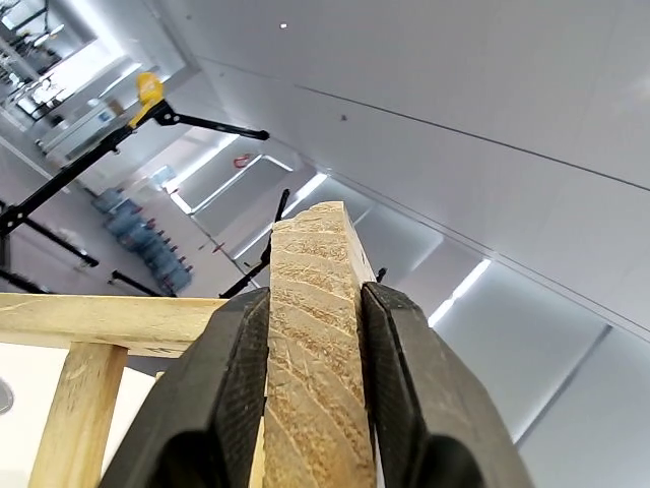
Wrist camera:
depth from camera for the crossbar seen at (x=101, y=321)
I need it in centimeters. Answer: 13.7 cm
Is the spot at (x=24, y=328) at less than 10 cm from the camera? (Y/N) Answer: N
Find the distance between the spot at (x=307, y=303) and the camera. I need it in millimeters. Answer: 89 mm
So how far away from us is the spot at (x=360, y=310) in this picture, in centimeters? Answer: 8.8 cm
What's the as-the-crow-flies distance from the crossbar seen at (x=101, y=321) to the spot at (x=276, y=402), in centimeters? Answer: 10.6 cm
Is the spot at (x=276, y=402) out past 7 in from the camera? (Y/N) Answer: N
